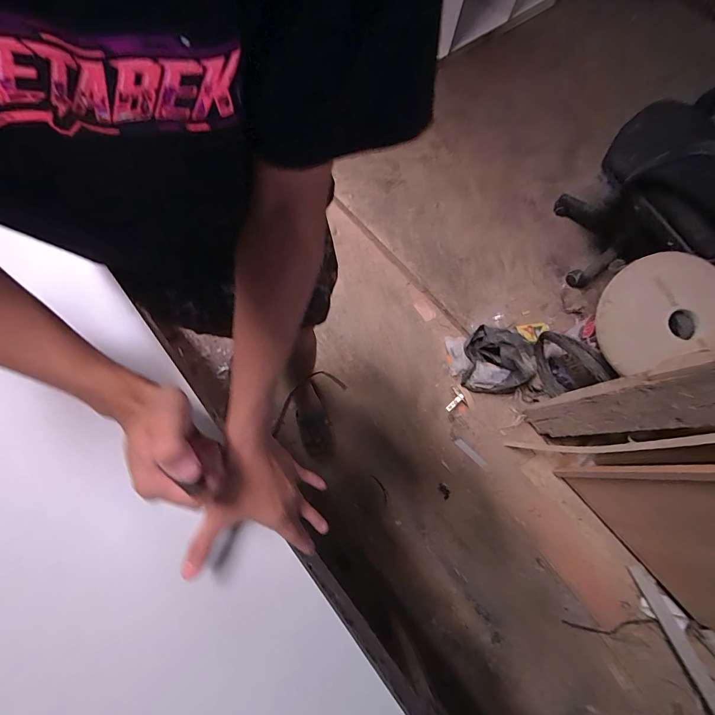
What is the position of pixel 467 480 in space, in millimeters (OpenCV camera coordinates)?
(383, 430, 1233)

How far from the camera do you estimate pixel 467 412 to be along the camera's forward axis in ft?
4.31

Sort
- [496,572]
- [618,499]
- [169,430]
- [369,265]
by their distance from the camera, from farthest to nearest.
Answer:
[369,265] → [496,572] → [618,499] → [169,430]

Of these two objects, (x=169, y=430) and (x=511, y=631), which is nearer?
(x=169, y=430)

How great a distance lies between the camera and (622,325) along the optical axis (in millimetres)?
954

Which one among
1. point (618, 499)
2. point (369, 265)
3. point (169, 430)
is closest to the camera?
point (169, 430)

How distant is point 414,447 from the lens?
4.159 ft

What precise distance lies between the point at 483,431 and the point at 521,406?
0.16 meters

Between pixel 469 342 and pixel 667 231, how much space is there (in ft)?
2.17

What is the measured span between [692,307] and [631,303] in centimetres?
12.3

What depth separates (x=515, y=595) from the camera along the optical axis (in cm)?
114.1

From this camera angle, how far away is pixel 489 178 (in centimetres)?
162.9

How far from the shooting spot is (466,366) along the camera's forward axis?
4.330ft

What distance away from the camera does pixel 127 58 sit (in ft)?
0.53

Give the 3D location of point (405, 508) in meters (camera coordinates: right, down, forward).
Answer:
(0.164, 0.515, 1.203)

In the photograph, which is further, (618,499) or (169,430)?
(618,499)

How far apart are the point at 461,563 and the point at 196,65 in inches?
52.90

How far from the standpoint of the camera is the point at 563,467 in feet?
3.88

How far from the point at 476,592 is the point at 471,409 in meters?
0.59

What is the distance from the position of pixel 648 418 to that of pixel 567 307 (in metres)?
0.70

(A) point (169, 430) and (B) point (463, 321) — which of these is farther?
(B) point (463, 321)

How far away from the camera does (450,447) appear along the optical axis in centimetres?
126.3

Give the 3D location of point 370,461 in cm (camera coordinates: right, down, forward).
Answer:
(4.7, 36.6, 123.9)
